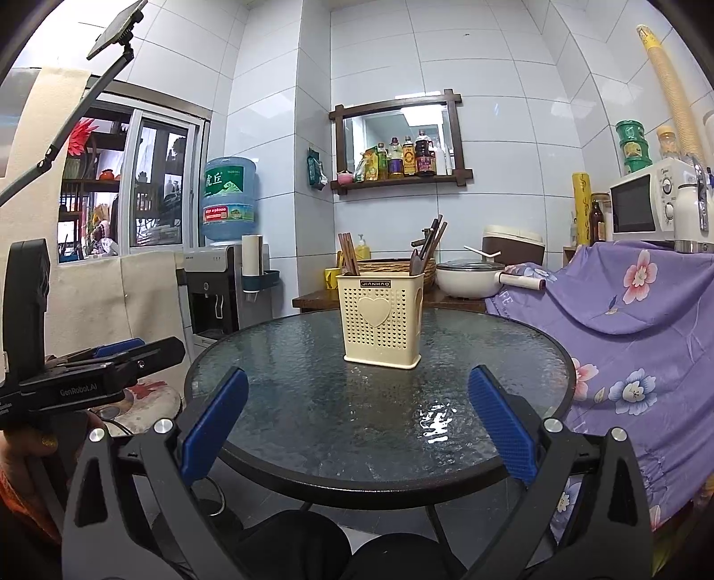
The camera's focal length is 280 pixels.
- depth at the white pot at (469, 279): 92.3 centimeters
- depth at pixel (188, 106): 100.2 centimeters
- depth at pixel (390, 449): 24.6 centimeters
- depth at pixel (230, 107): 125.6 centimeters
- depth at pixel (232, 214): 107.6 centimeters
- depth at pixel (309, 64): 117.8 centimeters
